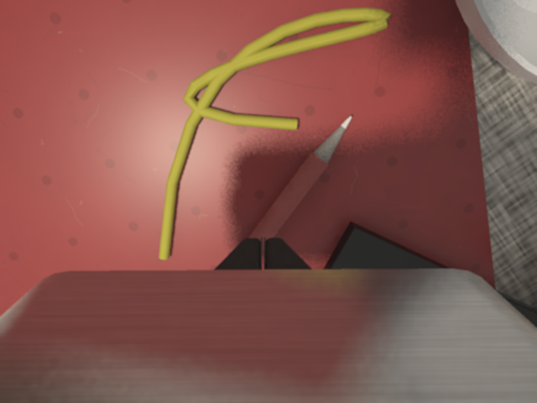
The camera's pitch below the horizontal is 75 deg.
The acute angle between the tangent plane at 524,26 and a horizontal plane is 27 deg.
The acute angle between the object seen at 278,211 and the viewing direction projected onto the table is 34 deg.
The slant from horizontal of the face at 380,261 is 0 deg.
